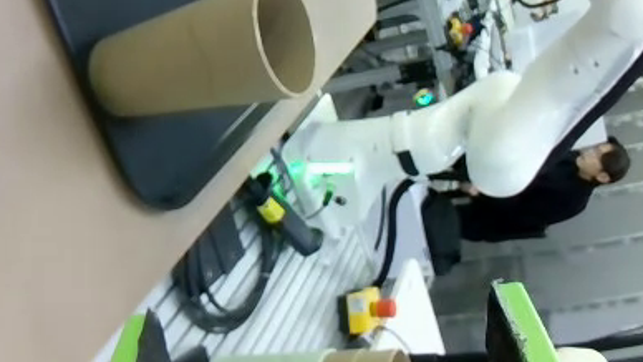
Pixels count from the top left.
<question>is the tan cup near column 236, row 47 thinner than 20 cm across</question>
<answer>Yes.</answer>
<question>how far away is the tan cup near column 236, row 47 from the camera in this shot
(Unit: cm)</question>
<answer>35.8 cm.</answer>
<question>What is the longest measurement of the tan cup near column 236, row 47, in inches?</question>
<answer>6.5 in.</answer>
